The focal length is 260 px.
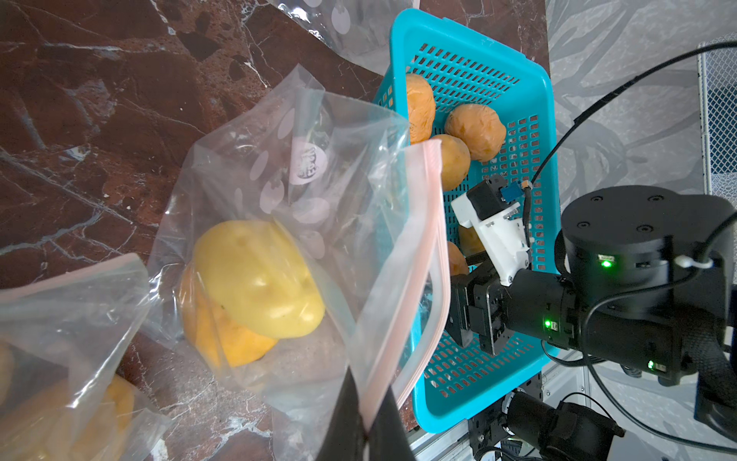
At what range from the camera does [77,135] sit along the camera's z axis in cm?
19.2

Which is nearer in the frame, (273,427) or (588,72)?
(273,427)

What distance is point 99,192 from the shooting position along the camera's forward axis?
0.198m

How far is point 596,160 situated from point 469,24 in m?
0.400

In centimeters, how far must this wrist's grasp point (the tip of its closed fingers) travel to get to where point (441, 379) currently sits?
22.9

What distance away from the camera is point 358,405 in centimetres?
7.2

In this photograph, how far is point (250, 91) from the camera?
25.3cm

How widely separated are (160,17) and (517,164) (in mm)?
426

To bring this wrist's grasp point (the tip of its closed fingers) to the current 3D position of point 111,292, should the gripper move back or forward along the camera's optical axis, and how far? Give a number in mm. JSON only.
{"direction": "forward", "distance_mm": 18}

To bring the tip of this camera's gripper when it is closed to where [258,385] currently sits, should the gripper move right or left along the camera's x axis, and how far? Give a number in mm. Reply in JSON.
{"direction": "left", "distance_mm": 104}

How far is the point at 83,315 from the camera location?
0.365 feet

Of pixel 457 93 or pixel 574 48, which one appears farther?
pixel 574 48

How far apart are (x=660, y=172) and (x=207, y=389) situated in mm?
775

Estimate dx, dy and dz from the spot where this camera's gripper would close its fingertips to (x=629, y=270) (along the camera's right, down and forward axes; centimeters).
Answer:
(15.0, -2.8, 5.2)

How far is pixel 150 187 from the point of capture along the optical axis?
213mm

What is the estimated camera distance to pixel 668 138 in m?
0.469

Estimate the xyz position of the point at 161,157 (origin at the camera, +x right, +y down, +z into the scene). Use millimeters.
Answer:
(-173, -57, 217)

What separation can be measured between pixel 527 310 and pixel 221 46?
35.8 centimetres

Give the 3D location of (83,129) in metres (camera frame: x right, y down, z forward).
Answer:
(-0.213, -0.070, 0.193)

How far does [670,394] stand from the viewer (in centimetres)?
50.5

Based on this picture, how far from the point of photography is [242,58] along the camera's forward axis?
0.819 feet

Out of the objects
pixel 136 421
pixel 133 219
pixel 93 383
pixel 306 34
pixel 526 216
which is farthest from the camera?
pixel 306 34

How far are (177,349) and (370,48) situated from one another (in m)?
0.361

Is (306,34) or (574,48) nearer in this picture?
(306,34)

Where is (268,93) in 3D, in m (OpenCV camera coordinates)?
(-0.099, -0.129, 0.261)

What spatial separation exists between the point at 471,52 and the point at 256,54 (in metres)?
0.221

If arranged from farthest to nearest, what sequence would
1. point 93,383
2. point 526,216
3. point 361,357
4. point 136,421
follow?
point 526,216, point 136,421, point 93,383, point 361,357
